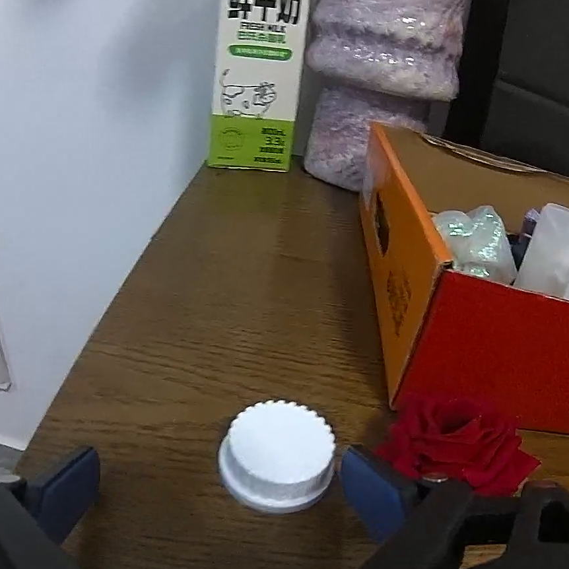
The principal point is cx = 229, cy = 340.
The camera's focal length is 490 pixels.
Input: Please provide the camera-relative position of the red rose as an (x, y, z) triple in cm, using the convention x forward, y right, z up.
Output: (14.8, 7.9, -3.8)
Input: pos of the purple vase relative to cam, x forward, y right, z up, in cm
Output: (31.7, 12.4, 20.9)
